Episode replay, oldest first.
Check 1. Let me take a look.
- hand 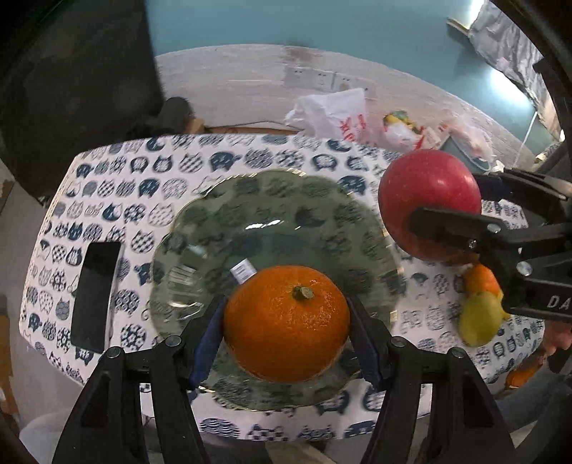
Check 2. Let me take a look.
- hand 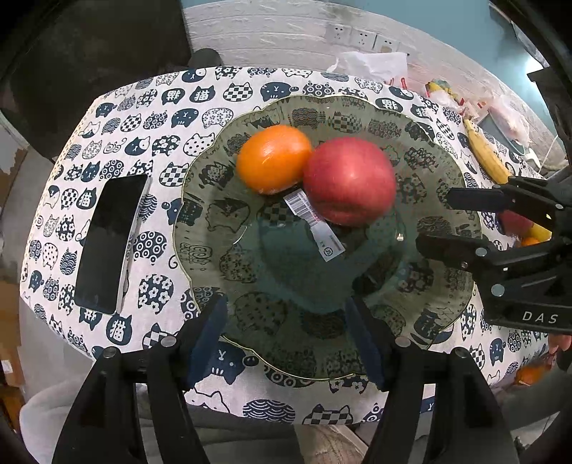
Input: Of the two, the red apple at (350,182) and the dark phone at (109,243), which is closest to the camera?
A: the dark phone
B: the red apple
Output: B
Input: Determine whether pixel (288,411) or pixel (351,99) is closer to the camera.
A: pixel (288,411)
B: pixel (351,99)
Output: A
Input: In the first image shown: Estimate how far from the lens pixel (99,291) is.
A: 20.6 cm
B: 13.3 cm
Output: A
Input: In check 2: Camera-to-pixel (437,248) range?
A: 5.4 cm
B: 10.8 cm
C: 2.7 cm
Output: B
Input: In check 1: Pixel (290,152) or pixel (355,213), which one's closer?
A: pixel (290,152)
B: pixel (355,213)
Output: B
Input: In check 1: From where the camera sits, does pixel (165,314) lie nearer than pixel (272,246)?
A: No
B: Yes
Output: B
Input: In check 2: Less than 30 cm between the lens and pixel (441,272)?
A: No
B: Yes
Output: B
